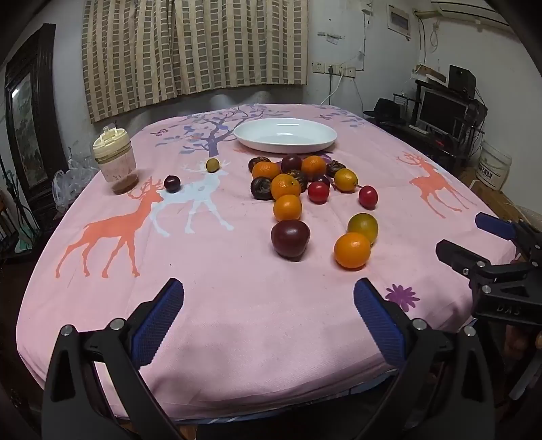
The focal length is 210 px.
[INFO] pixel (156, 309) camera range: 7.7 cm
[INFO] pixel (162, 63) compared to pixel (272, 203), nearer: pixel (272, 203)
[INFO] pixel (171, 170) distance from lens: 39.4 cm
[INFO] distance camera to pixel (398, 323): 6.4 cm
[INFO] depth of pixel (383, 202): 29.5 cm
